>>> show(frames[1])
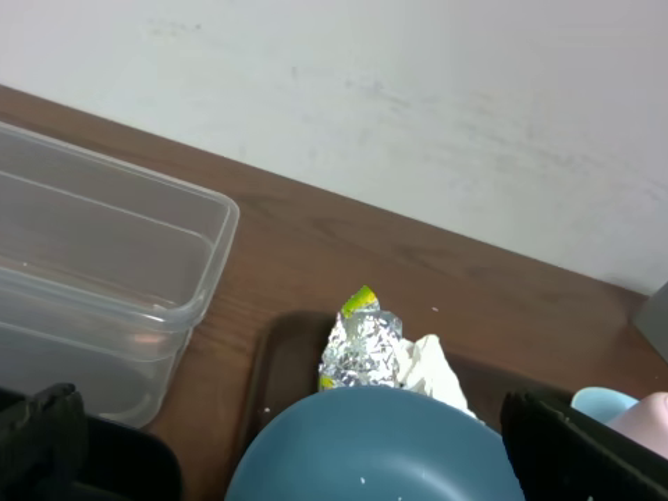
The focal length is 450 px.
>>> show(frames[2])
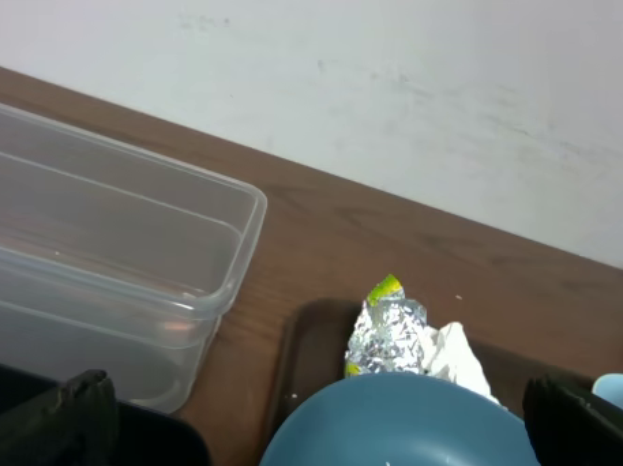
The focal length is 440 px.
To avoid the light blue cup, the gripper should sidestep left.
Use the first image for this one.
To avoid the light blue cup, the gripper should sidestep left.
